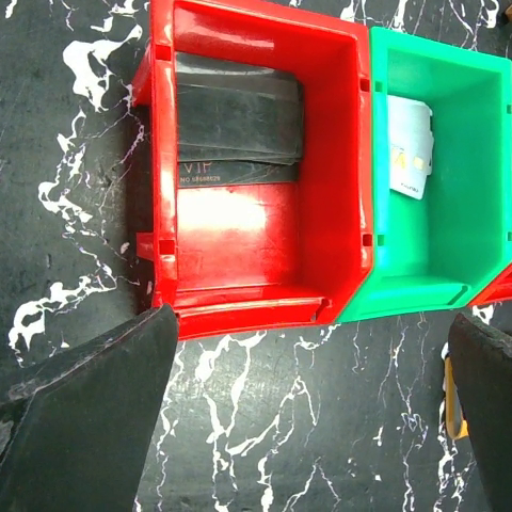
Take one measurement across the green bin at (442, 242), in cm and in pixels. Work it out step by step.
Actual size ≈ 18.2 cm
Edges: (424, 311), (452, 47)
Size in the image = √((452 - 424)² + (311 - 47)²) = 265 px
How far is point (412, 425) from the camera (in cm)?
38.9
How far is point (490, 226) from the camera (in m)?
0.33
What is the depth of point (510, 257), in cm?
32.2
